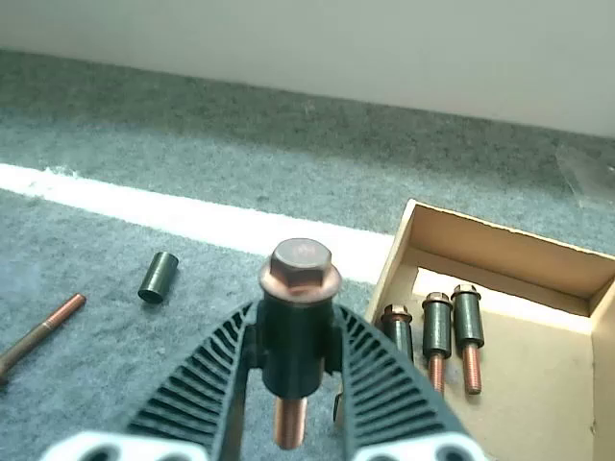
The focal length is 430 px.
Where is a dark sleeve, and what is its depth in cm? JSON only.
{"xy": [300, 327], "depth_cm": 11.0}
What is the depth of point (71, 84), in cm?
48.9
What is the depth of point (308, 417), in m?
0.259
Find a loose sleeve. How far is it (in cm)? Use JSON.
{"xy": [159, 278], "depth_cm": 30.5}
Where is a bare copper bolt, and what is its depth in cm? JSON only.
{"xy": [39, 332], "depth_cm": 28.1}
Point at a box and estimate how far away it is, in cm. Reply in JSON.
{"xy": [500, 252], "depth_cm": 31.5}
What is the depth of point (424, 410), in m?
0.084
